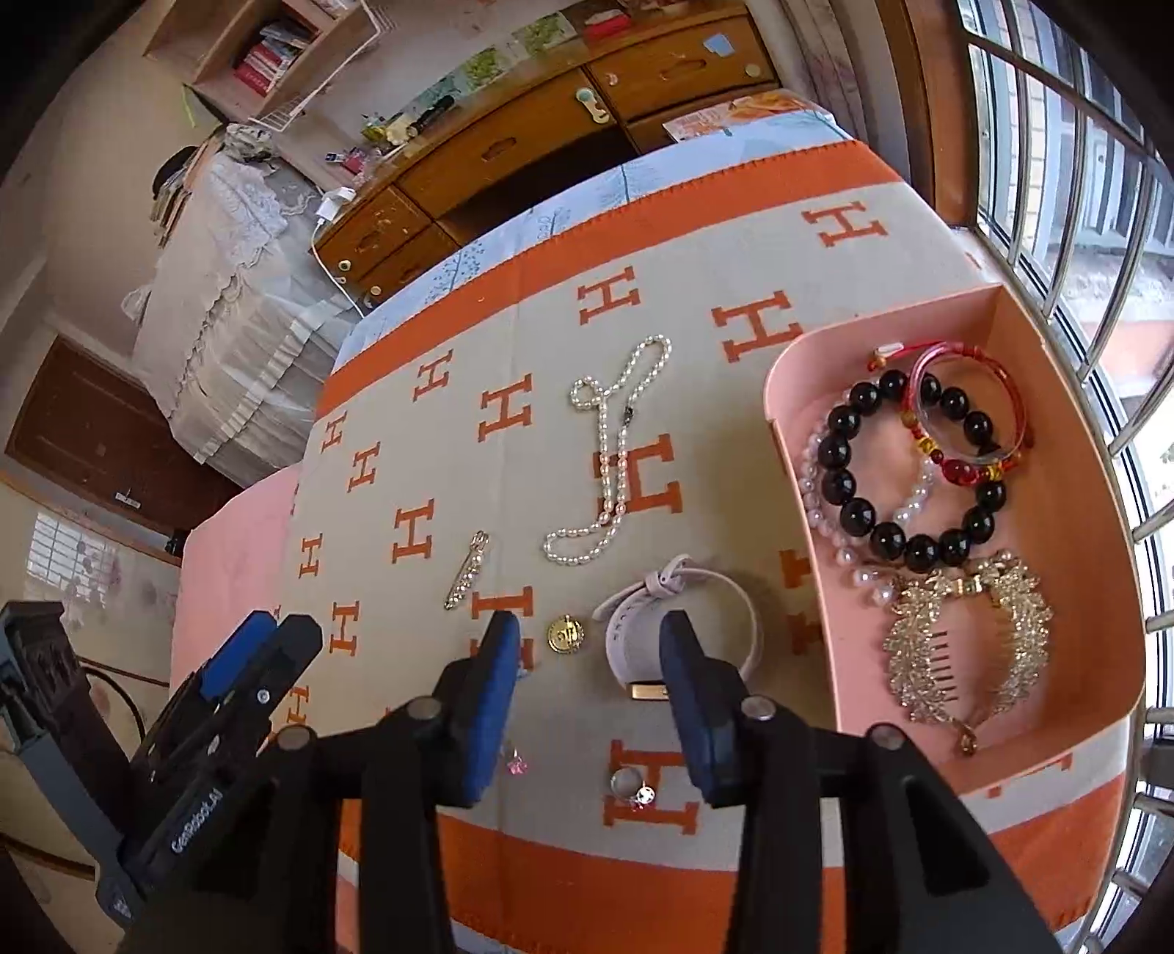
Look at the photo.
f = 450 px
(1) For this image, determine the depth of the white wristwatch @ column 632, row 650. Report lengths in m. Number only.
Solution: 0.200
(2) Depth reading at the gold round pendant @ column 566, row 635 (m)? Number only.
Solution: 0.218
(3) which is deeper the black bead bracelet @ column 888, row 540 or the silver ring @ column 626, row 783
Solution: silver ring
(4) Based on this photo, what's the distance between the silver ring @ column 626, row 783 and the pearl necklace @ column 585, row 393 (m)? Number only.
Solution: 0.217
